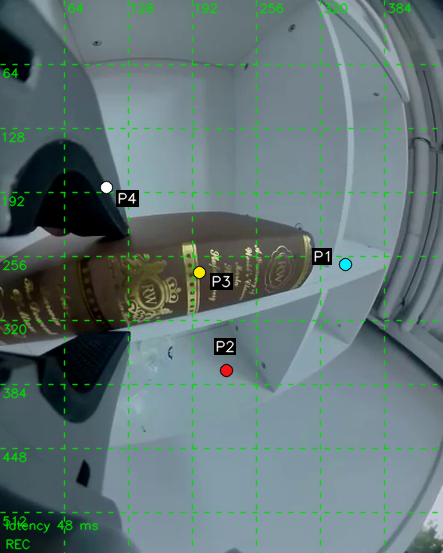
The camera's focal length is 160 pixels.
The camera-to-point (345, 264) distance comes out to 0.182 m.
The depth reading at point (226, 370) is 0.325 m.
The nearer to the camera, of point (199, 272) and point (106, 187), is point (106, 187).
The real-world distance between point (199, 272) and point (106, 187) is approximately 0.043 m.
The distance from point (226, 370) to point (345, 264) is 0.302 m.
